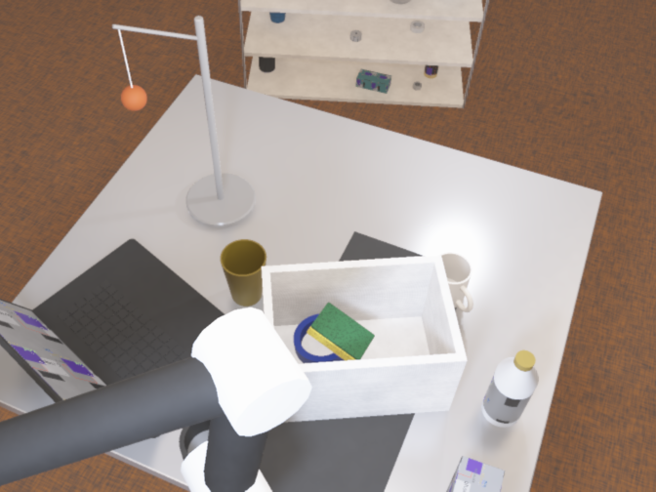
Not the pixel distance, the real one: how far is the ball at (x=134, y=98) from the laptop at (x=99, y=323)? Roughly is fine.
0.4 m
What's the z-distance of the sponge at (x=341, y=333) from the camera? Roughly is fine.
1.2 m
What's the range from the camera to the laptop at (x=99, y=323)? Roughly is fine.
1.3 m
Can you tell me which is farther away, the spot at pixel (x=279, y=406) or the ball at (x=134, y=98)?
the ball at (x=134, y=98)
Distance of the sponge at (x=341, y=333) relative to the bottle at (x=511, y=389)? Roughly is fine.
0.3 m
